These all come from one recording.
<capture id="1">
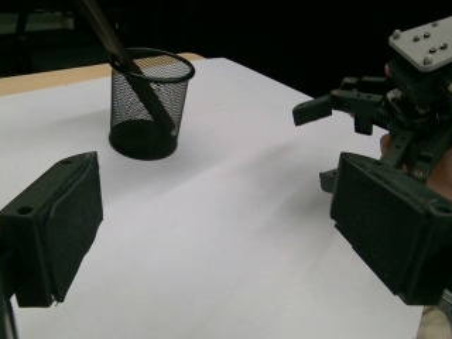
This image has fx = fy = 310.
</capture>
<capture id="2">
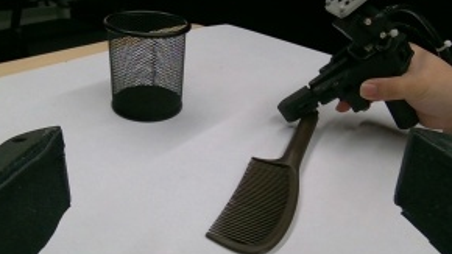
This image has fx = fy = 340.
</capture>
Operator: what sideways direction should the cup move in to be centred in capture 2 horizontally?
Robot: Right.
